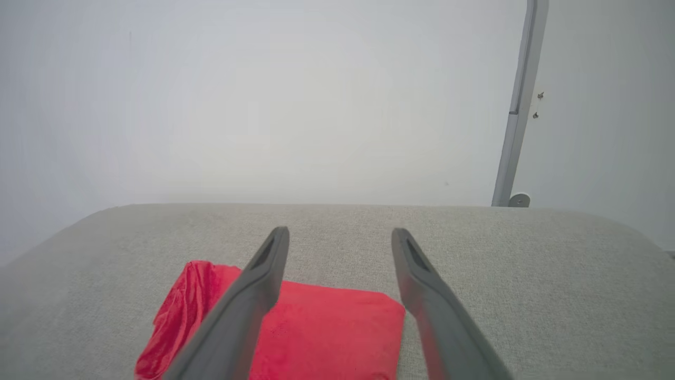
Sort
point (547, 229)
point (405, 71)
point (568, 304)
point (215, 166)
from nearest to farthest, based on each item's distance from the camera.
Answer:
point (568, 304)
point (547, 229)
point (405, 71)
point (215, 166)

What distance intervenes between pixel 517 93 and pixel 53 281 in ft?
2.67

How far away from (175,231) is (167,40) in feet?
1.30

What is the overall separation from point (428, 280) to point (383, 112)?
19.21 inches

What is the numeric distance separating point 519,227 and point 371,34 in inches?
15.40

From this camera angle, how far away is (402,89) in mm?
495

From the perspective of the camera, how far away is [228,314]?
6.5 centimetres

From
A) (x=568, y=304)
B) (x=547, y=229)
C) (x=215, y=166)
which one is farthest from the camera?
(x=215, y=166)

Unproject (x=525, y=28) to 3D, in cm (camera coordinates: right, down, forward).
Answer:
(30.8, -26.1, 40.9)

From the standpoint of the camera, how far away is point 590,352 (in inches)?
7.94

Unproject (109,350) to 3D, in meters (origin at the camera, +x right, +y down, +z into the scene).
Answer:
(-0.234, 0.166, 0.256)

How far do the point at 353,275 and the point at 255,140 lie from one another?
16.70 inches

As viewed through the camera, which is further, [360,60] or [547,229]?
[360,60]

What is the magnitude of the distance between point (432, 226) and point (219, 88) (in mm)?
506

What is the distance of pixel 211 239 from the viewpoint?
391 mm

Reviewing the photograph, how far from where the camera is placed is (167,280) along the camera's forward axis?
326 mm

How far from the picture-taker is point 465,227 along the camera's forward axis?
1.183 ft

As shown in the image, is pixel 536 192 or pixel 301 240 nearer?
pixel 301 240

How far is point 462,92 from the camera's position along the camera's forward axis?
477 millimetres

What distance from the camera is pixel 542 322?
0.23 m

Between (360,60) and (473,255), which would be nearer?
(473,255)

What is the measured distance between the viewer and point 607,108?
0.46m

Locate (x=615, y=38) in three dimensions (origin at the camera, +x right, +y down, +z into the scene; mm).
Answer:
(465, -251, 403)
